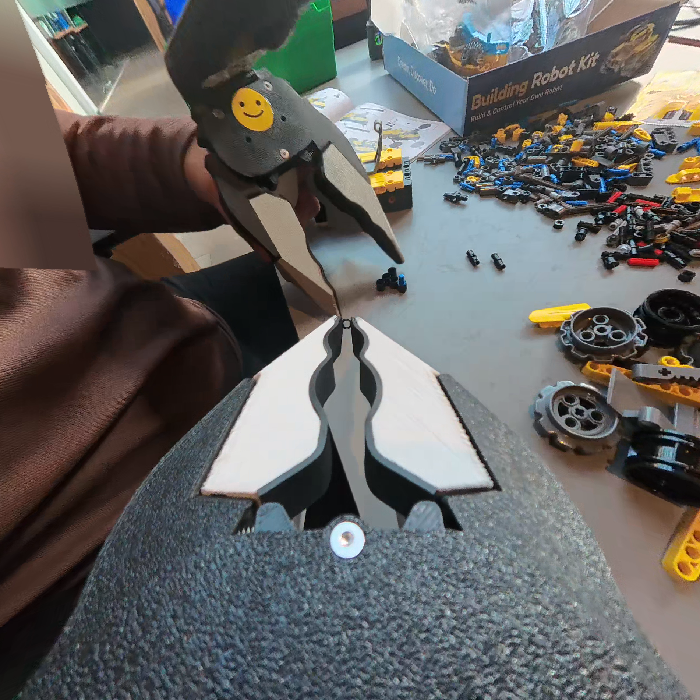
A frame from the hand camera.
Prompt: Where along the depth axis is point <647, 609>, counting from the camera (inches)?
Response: Depth: 4.8 in.

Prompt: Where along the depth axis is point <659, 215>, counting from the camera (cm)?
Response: Close to 23.0 cm.

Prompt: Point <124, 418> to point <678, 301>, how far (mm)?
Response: Somewhere around 364 mm.

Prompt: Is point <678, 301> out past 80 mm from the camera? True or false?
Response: true

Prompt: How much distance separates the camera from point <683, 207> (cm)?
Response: I'd say 23.0 cm.

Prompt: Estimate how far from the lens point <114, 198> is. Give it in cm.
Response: It's about 28.0 cm away.

